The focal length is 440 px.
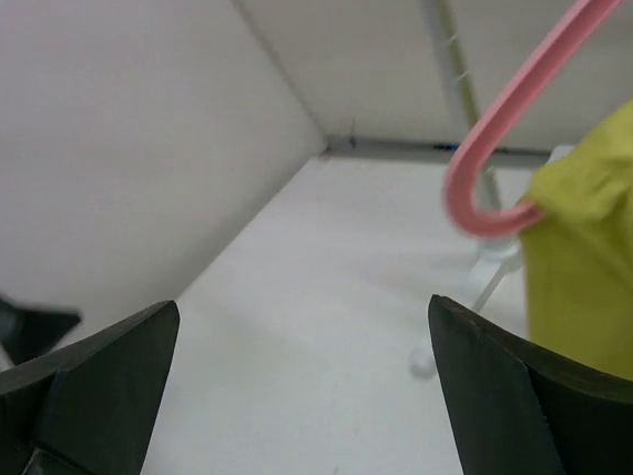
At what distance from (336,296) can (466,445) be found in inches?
21.03

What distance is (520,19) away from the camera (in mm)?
561

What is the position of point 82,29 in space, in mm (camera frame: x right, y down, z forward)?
(-386, -343, 727)

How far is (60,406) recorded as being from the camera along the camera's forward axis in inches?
3.20

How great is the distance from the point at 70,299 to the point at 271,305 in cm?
40.2

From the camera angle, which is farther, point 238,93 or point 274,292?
point 238,93

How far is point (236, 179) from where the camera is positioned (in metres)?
0.947

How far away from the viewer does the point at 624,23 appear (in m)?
0.489

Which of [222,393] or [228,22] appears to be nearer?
[222,393]

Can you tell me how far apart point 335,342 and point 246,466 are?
0.186m

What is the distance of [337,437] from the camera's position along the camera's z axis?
1.577 feet

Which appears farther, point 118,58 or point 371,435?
point 118,58

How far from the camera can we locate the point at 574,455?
2.54 inches

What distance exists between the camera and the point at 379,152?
2.916 feet

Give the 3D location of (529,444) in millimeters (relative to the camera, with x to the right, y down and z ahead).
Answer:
(39, 38, 79)

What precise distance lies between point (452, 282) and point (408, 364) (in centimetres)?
12.5

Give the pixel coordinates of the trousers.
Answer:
(604, 259)

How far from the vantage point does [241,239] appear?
91.1 cm
